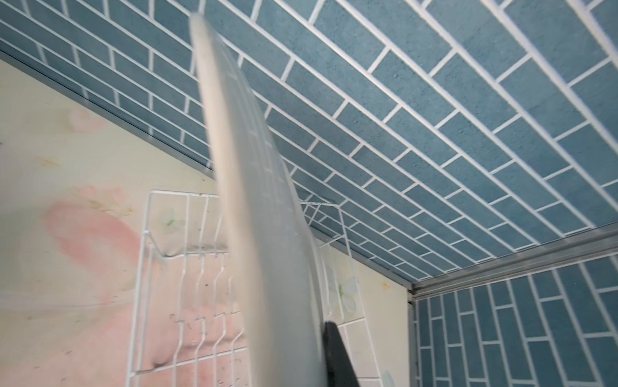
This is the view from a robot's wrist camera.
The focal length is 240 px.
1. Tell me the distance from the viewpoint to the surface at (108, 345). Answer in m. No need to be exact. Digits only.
0.33
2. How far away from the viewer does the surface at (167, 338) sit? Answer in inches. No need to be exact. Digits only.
14
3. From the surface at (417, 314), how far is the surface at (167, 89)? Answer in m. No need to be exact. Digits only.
0.78
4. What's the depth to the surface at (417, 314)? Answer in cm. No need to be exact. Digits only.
68
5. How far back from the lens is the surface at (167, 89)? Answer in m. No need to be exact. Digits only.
0.42
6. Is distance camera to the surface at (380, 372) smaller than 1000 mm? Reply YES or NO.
YES.
